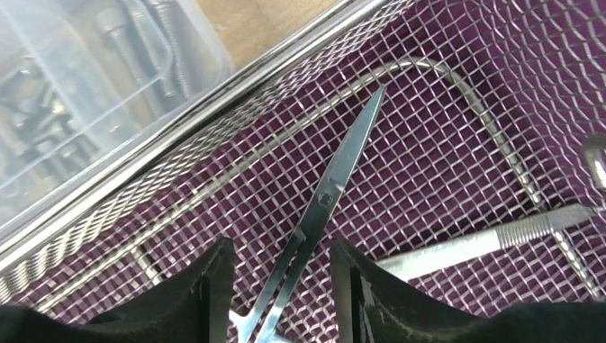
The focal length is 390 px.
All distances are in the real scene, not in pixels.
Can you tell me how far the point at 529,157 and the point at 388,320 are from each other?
0.385 ft

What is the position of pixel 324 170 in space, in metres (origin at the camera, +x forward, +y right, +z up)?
(0.158, 0.008, 0.000)

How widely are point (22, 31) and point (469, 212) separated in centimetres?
19.2

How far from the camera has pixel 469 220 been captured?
0.523ft

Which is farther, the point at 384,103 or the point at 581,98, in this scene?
the point at 384,103

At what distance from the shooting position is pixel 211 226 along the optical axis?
159mm

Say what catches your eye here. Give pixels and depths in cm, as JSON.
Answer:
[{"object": "scissor-like forceps", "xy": [330, 189], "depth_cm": 15.4}]

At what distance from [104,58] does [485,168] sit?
0.514 ft

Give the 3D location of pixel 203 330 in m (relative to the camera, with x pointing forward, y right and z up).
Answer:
(0.081, -0.021, -0.034)

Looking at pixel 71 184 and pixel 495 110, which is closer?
pixel 71 184

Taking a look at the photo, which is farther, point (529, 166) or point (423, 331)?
point (529, 166)

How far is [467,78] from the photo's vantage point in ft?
0.510

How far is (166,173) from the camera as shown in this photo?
0.425 feet

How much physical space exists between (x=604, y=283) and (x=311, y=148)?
0.436ft

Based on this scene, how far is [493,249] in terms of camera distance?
159 millimetres

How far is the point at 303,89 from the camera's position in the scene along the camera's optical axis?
153 mm

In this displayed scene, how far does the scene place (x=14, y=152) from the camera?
0.506 ft

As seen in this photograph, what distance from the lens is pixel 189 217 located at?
0.159 meters
